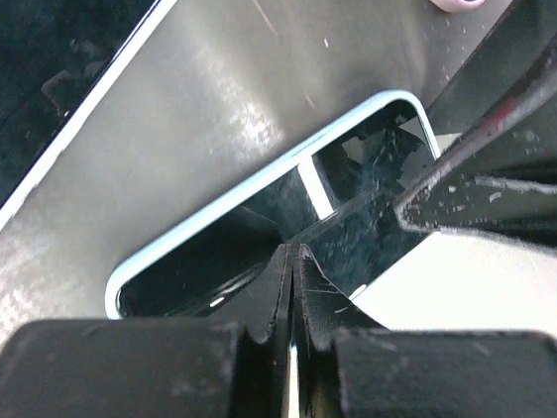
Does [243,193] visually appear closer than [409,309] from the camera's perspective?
Yes

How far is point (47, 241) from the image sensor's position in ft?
0.449

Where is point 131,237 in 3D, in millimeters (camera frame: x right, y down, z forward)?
(-55, 11, 147)

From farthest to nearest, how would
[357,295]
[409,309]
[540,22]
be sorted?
[409,309], [357,295], [540,22]

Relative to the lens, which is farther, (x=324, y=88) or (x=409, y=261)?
(x=409, y=261)

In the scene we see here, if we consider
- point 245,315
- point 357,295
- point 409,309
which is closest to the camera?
point 245,315

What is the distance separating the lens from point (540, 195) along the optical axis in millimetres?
107

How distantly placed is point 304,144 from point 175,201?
5.7 centimetres

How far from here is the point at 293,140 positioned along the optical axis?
16.1cm

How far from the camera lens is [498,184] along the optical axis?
4.34 inches

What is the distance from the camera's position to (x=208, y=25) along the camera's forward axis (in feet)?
0.454

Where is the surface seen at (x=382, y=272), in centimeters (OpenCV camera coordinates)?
(4.9, 3.0, 18.2)

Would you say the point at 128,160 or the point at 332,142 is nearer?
the point at 128,160

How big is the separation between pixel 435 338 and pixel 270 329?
0.144ft

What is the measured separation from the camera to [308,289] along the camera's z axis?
9.7 centimetres

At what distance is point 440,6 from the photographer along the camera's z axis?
166 millimetres

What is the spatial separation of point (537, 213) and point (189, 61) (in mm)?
124

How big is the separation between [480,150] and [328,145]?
2.60 inches

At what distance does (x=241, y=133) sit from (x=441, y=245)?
0.410 ft

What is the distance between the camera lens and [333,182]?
6.41 inches

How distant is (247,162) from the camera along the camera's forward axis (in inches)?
6.14

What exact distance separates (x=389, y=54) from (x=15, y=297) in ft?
0.573

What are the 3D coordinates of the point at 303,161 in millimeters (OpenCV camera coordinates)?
(10, -19, 158)
